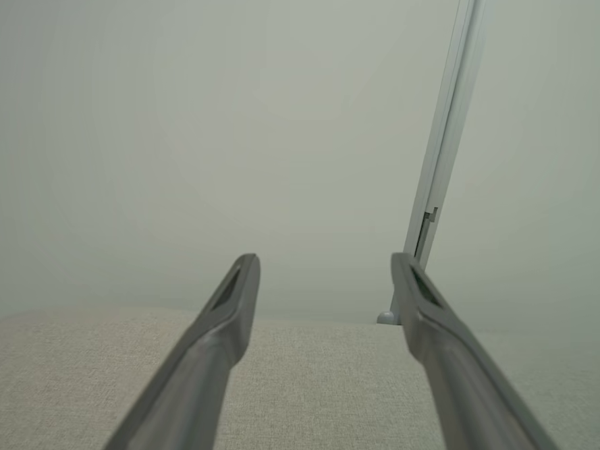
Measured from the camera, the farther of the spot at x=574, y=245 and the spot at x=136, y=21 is the spot at x=574, y=245.
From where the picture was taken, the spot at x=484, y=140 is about 64 centimetres away.
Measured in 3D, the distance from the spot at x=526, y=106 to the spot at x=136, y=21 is 73 centimetres.
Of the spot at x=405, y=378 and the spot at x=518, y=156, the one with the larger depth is the spot at x=518, y=156.
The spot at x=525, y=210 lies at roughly 69 centimetres from the camera.
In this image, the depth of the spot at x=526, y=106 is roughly 62 centimetres.
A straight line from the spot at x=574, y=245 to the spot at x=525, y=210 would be 16 centimetres long.
